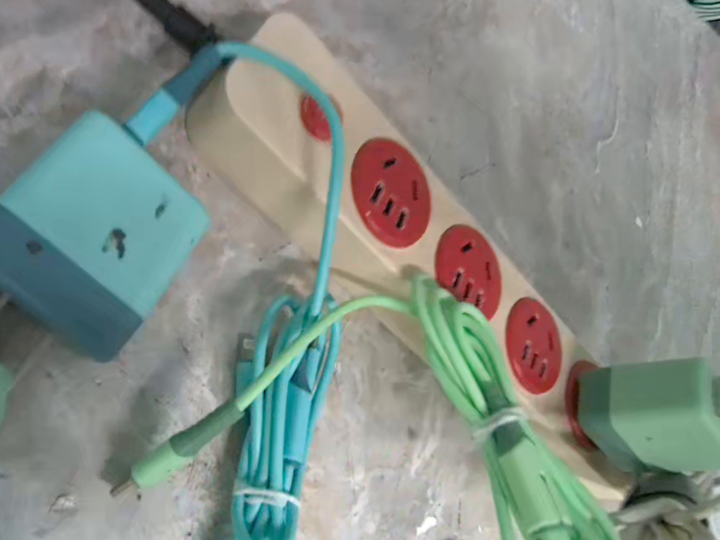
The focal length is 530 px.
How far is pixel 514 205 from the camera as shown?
299 millimetres

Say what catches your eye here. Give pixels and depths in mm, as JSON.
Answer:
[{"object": "green plug", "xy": [139, 472], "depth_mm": 140}, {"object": "teal charger", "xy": [81, 220], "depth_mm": 123}, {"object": "beige power strip", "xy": [270, 131], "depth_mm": 166}]

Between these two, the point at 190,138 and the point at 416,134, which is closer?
the point at 190,138

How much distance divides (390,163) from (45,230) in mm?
117

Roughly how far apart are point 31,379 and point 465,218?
0.159 meters

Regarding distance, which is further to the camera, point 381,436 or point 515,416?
point 381,436

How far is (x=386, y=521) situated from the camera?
20.0 centimetres

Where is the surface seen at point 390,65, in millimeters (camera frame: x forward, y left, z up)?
(254, -13, 91)

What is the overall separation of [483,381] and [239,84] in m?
0.114

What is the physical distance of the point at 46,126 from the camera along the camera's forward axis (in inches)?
5.77

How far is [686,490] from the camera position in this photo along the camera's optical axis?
0.710ft

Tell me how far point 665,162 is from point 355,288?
1.188 feet

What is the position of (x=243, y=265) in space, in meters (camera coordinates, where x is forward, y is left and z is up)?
(0.179, 0.041, 0.001)

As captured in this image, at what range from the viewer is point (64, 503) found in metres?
0.132

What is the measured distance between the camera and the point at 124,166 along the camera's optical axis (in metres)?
0.132

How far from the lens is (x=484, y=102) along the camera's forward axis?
0.983 feet

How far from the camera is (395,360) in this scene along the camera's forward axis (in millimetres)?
218
